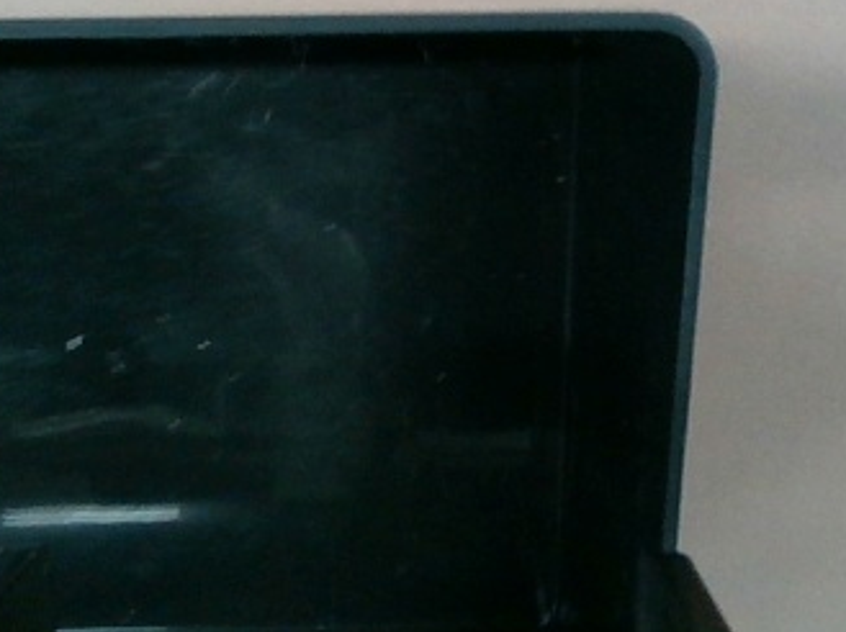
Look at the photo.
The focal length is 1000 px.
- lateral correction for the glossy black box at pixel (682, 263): Right.
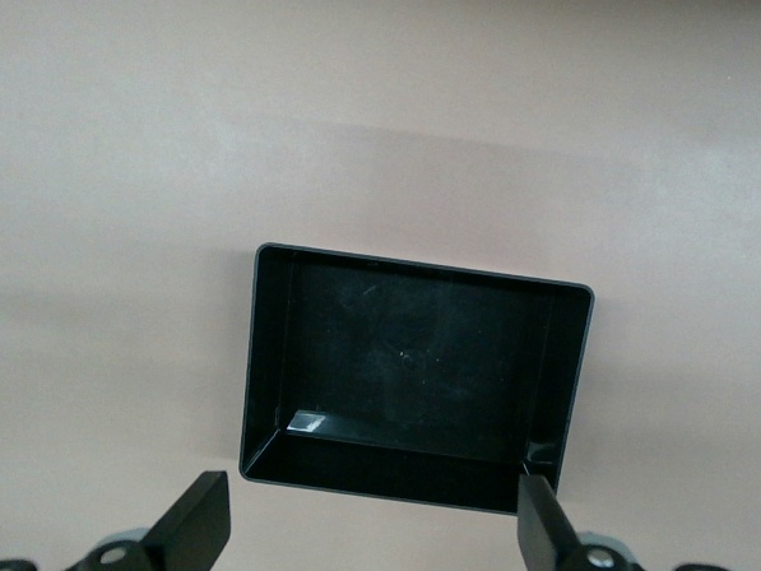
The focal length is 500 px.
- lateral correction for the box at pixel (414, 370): Right.
